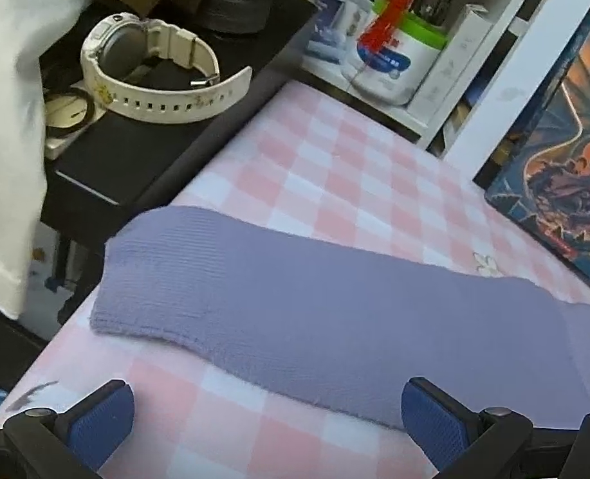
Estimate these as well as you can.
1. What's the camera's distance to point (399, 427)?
approx. 194 millimeters
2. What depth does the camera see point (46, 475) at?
approx. 65 millimeters
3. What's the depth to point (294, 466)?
approx. 160 millimeters
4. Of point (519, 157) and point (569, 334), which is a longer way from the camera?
point (519, 157)
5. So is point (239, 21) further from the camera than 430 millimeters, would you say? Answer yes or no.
no
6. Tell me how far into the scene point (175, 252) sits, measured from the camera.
approx. 203 millimeters
